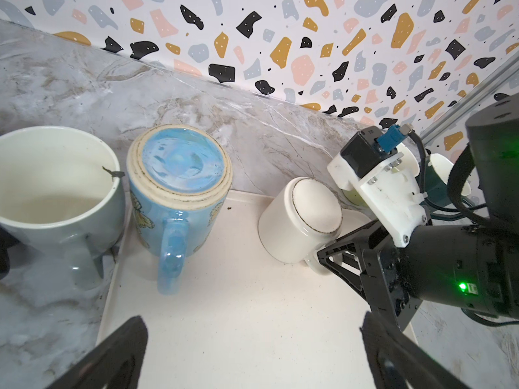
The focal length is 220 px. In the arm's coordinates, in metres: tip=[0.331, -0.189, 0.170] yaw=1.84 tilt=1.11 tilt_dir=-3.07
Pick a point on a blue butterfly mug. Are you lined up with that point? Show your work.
Blue butterfly mug: at (181, 188)
Going straight down, the gripper lands at: (198, 347)
Error right in the image ~ -0.044 m
Error up in the image ~ 0.088 m
Image right, in the arm's axes = (cos(yaw), sin(yaw)) = (cos(1.84), sin(1.84)) = (-0.266, 0.964)
Image up, in the arm's axes = (-sin(yaw), cos(yaw)) = (-0.964, -0.266)
Move = error right * image right + error up * image up = -0.044 * (-0.266, 0.964) + 0.088 * (-0.964, -0.266) = (-0.073, -0.066) m
Goal = tip + move = (0.331, -0.189) + (-0.073, -0.066) = (0.258, -0.255) m
Length of the move = sqrt((-0.073)**2 + (-0.066)**2) = 0.098 m
Lined up (within 0.02 m)? 0.098 >= 0.02, so no
